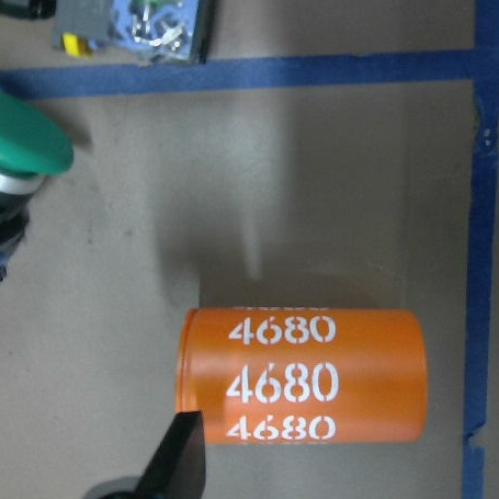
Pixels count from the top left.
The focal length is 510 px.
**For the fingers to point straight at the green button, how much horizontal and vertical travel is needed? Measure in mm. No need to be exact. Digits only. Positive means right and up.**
-103, 89

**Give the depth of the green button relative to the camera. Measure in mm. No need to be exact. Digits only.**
150

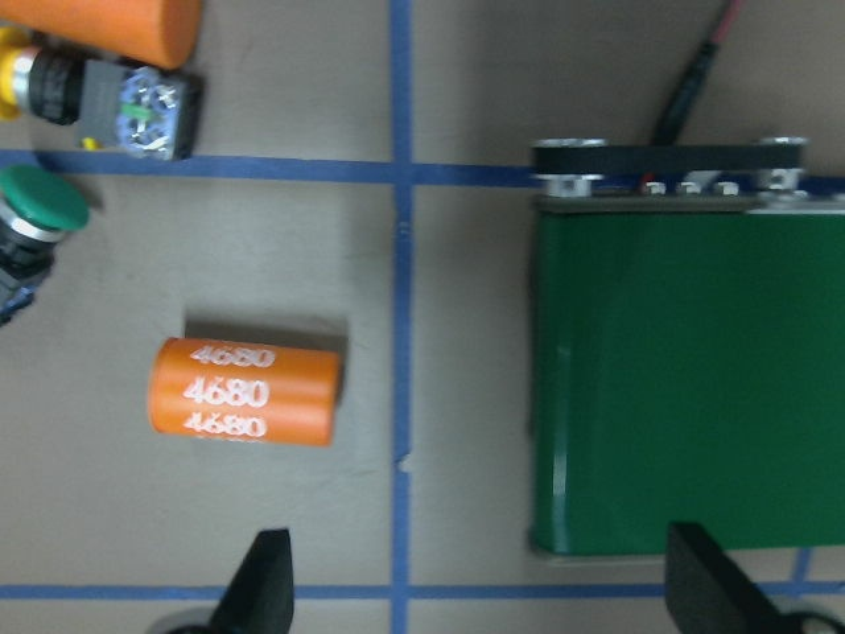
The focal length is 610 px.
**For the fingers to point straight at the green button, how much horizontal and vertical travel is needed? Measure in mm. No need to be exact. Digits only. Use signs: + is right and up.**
-178, 97

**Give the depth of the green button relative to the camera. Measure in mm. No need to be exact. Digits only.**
262

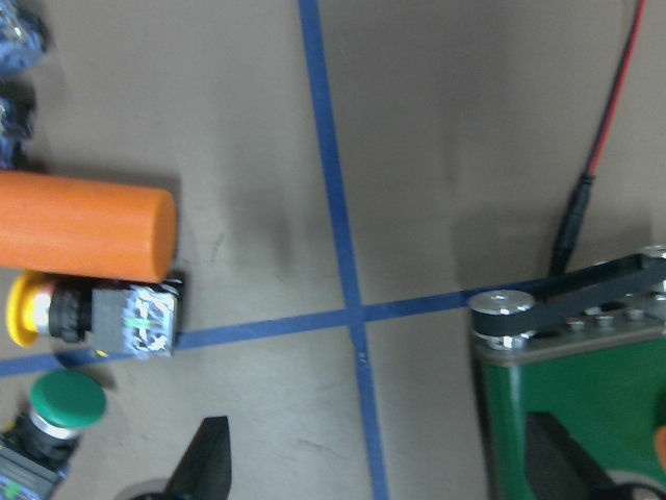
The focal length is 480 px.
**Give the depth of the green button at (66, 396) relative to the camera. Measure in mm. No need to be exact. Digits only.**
251

